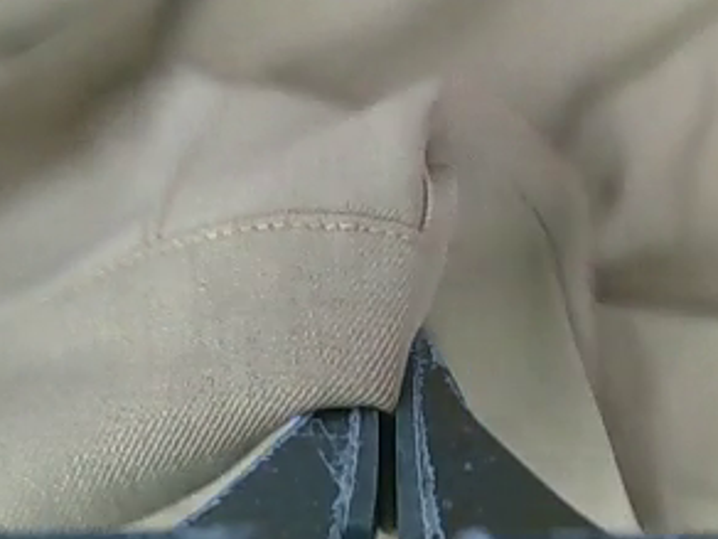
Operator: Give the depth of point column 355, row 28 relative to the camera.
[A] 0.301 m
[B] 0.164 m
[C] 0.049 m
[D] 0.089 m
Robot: [A] 0.301 m
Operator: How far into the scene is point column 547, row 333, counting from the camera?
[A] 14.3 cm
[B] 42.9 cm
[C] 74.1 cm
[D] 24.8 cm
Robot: [D] 24.8 cm
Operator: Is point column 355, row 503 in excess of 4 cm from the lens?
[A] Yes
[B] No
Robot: [A] Yes
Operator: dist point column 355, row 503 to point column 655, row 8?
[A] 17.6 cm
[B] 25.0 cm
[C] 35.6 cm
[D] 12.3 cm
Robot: [B] 25.0 cm
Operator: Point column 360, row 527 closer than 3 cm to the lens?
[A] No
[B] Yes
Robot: [A] No
